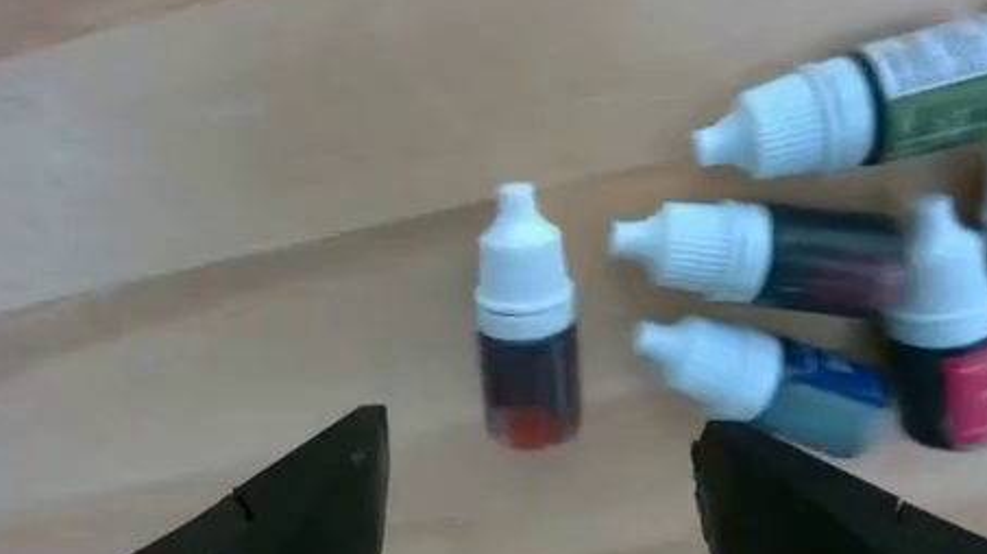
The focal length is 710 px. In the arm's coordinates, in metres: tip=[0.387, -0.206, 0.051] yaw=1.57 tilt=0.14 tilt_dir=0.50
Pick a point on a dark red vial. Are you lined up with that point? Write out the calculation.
Dark red vial: pixel (530, 369)
Where the gripper would land: (534, 375)
Error right in the picture ≈ -0.001 m
Error up in the picture ≈ 0.001 m
Picture right, in the arm's axes = (cos(yaw), sin(yaw)) = (cos(1.57), sin(1.57)) = (0.001, 1.000)
Picture up, in the arm's axes = (-sin(yaw), cos(yaw)) = (-1.000, 0.001)
Move = error right · picture right + error up · picture up = -0.001 · (0.001, 1.000) + 0.001 · (-1.000, 0.001) = (-0.001, -0.001) m
Goal = tip + move = (0.387, -0.206) + (-0.001, -0.001) = (0.386, -0.207) m
Distance to move = √((-0.001)² + (-0.001)²) = 0.001 m
Lined up (within 0.02 m)? 0.001 < 0.02, so yes
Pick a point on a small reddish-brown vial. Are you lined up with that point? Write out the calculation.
Small reddish-brown vial: pixel (526, 293)
Where the gripper would land: (534, 375)
Error right in the picture ≈ -0.002 m
Error up in the picture ≈ 0.015 m
Picture right, in the arm's axes = (cos(yaw), sin(yaw)) = (cos(1.57), sin(1.57)) = (0.001, 1.000)
Picture up, in the arm's axes = (-sin(yaw), cos(yaw)) = (-1.000, 0.001)
Move = error right · picture right + error up · picture up = -0.002 · (0.001, 1.000) + 0.015 · (-1.000, 0.001) = (-0.015, -0.002) m
Goal = tip + move = (0.387, -0.206) + (-0.015, -0.002) = (0.372, -0.208) m
Distance to move = √((-0.015)² + (-0.002)²) = 0.015 m
Lined up (within 0.02 m)? 0.015 < 0.02, so yes
